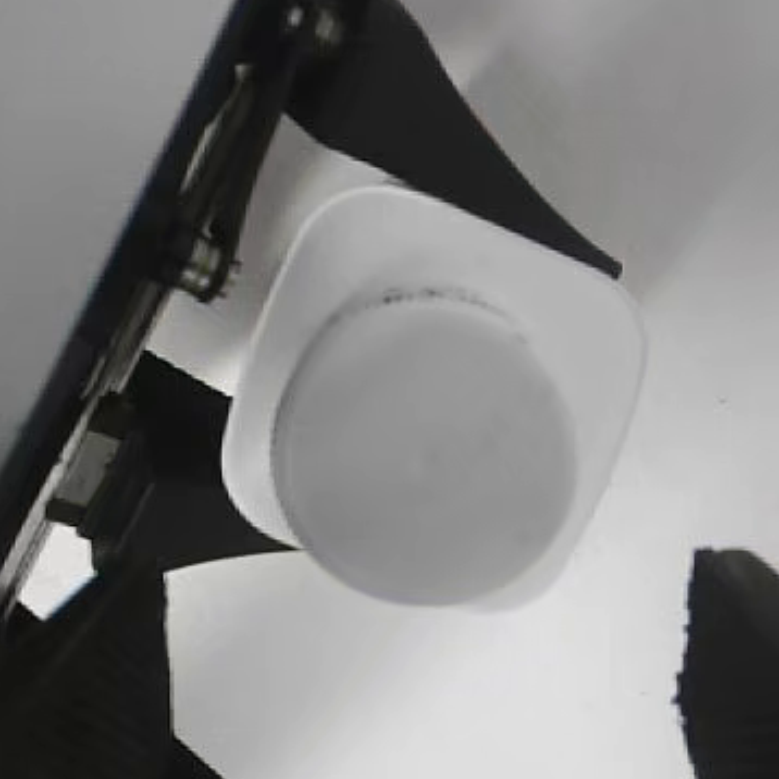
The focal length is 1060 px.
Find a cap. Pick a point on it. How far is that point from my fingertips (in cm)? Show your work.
Where the fingertips would meet: pixel (429, 632), depth ≈ 12.1 cm
Cap: pixel (423, 449), depth ≈ 14.1 cm
Ahead = object depth - fingertip depth = 14.1 - 12.1 = 2.0 cm
Right of the fingertips ≈ -0.1 cm
Down from the fingertips ≈ -2.0 cm
Total distance = √(ahead² + right² + down²) = √(2.0² + (-0.1)² + (-2.0)²) = 2.8 cm
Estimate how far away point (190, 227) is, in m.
0.154
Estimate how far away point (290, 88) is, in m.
0.164
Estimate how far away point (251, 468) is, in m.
0.171
